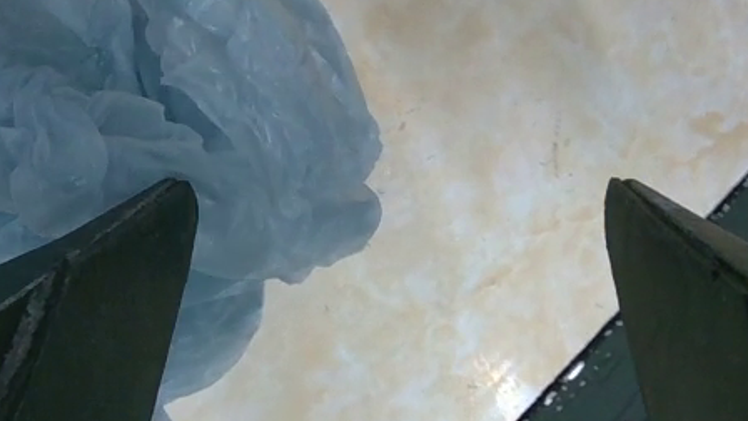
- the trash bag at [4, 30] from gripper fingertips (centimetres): 10.2
